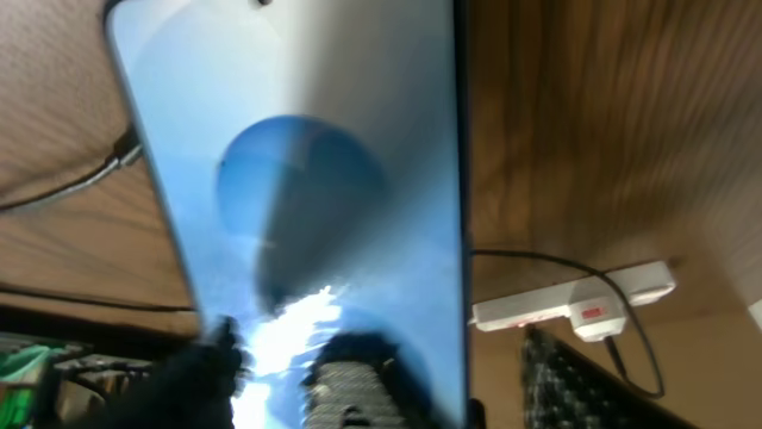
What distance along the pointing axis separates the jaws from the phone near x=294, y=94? Approx. 0.5 inches.
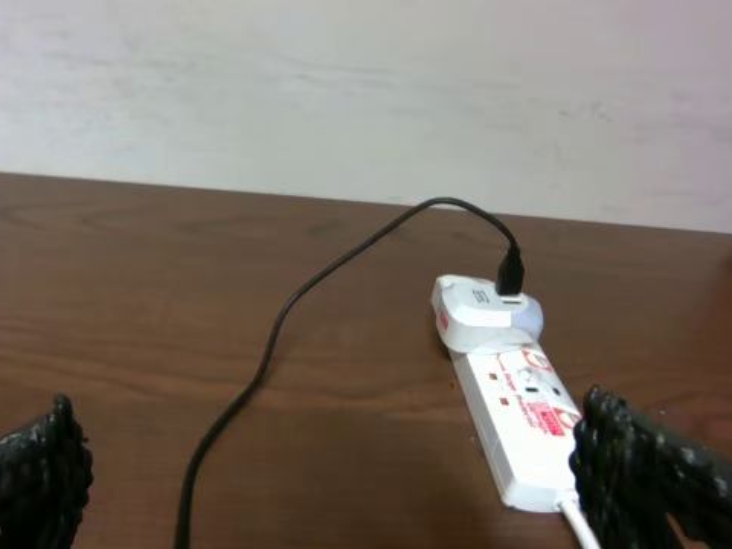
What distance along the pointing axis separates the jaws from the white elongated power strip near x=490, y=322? Approx. 8.9 inches.
